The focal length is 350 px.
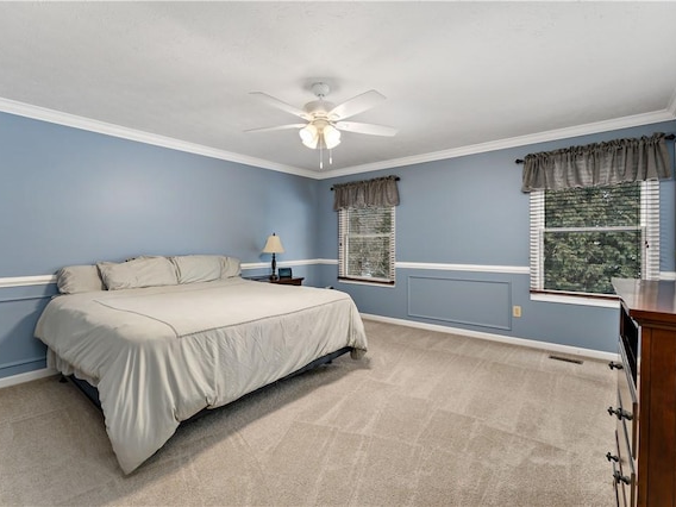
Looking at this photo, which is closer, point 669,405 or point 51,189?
point 669,405

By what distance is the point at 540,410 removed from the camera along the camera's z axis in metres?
2.44

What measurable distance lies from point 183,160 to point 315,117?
219 centimetres

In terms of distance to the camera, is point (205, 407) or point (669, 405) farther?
point (205, 407)

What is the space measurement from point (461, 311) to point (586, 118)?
7.80 feet

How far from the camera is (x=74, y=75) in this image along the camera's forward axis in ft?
7.94

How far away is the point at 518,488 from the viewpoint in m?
1.68

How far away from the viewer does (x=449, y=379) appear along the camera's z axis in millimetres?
2974

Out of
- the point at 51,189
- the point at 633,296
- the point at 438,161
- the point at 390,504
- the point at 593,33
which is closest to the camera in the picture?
the point at 633,296

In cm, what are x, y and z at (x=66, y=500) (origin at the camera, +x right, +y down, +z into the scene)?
(-126, 114, 160)

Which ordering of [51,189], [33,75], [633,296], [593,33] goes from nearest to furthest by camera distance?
[633,296]
[593,33]
[33,75]
[51,189]

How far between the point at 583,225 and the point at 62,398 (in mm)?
4896

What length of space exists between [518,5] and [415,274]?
335 cm

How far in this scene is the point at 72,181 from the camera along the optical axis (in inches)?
127

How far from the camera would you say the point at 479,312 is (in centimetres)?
419

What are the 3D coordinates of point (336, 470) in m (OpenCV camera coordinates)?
(-0.01, 1.14, 1.82)

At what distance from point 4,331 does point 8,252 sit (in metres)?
0.66

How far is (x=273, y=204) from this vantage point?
5083 millimetres

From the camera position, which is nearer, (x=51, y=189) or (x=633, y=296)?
(x=633, y=296)

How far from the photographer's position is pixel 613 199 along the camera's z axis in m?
3.38

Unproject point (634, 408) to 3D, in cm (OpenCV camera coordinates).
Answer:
(82, 43, 96)

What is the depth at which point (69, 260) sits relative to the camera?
3213 mm

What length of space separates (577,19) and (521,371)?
2667mm
